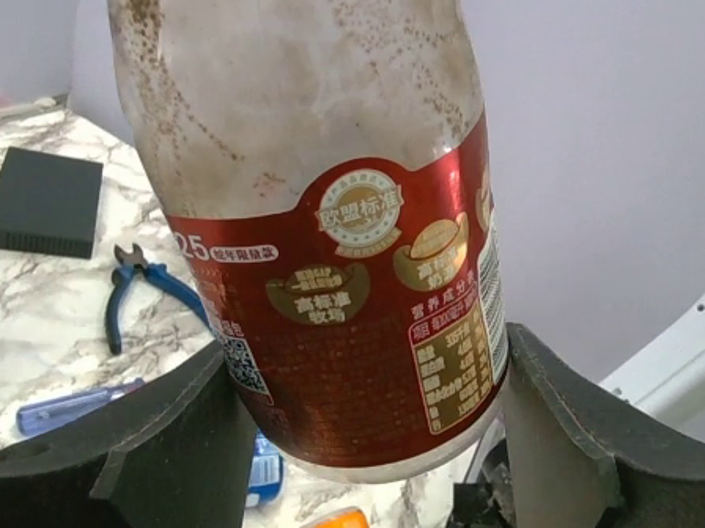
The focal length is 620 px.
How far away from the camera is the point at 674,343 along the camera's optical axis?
0.409 m

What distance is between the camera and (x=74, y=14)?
0.873 metres

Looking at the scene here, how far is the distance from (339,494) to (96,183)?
0.454 meters

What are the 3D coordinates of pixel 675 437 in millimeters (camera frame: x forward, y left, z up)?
(78, -43, -23)

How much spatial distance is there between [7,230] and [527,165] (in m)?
0.547

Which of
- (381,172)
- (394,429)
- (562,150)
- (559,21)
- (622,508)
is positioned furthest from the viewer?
(562,150)

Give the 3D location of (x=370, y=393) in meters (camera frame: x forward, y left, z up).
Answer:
(0.104, -0.003, -0.022)

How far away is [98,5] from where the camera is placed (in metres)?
0.859

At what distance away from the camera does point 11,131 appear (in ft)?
2.662

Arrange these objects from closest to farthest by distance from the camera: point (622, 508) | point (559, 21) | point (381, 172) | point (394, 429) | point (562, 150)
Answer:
point (622, 508) → point (381, 172) → point (394, 429) → point (559, 21) → point (562, 150)

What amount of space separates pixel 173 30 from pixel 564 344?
76.5 cm

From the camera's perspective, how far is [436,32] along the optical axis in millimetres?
85

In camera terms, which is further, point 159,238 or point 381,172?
point 159,238

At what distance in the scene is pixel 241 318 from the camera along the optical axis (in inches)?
3.97

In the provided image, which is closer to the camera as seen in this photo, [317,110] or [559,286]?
[317,110]

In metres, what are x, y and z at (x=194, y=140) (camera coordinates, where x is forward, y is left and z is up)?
(0.085, 0.021, 0.017)

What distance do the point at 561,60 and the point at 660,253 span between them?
245mm

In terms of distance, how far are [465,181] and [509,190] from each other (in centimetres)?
64.5

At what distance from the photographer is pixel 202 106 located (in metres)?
0.082

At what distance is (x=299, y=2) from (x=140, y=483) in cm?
6.4

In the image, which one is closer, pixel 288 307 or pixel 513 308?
pixel 288 307

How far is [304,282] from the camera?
0.093 m

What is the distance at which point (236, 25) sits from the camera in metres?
0.077
